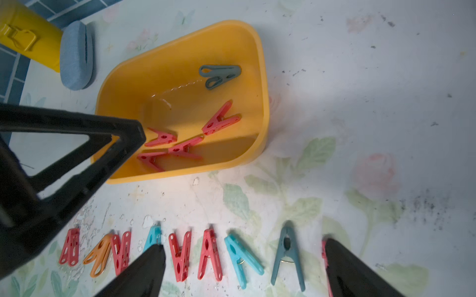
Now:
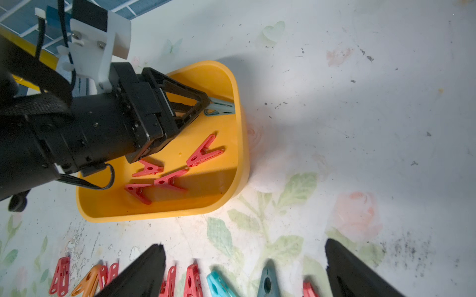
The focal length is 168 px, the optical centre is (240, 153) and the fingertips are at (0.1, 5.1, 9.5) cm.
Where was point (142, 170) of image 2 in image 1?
[156, 139]
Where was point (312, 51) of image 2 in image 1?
[332, 19]
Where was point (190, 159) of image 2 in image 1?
[206, 126]
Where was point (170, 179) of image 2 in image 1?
[185, 146]
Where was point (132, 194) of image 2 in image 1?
[145, 163]
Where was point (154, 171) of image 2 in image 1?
[168, 140]
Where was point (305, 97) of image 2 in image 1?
[324, 64]
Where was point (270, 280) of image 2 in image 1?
[289, 239]
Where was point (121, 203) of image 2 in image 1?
[133, 170]
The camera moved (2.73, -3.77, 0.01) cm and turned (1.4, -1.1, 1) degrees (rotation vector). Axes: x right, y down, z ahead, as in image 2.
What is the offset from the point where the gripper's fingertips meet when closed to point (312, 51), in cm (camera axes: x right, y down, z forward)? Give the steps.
Same point in image 1: (332, 19)
Lens distortion: small
Corrected for the turn = (332, 19) rotated by (-1.4, 1.1, -1) degrees = (332, 23)
Shift in y = 23 - 51 = -28 px
Pixels from centre = 23 - 153 = -130 px
Depth = (focal length * move down - pixels from centre * move ahead) / shift = (168 * (-3.77) - (-130) * 0.01) / (-28) = (-633.36 - (-1.3)) / (-28) = -632.06 / (-28) = 22.6 cm
Right of the camera: about 9.8 cm
Down from the camera: about -12.9 cm
From the fingertips = (right, down, depth) - fingertips = (9.8, -12.9, 22.6) - (0.1, 5.1, 9.5) = (9.7, -18.0, 13.1) cm
Between the fingers? no
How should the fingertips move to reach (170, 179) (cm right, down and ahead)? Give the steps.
Same point in image 1: (185, 146)
Lens distortion: small, but non-square pixels can throw off triangulation
Depth: about 25.5 cm
Right of the camera: about -10.6 cm
Down from the camera: about 3.6 cm
From the fingertips = (right, down, depth) - fingertips = (-10.6, 3.6, 25.5) - (0.1, 5.1, 9.5) = (-10.7, -1.5, 16.0) cm
Between the fingers? no
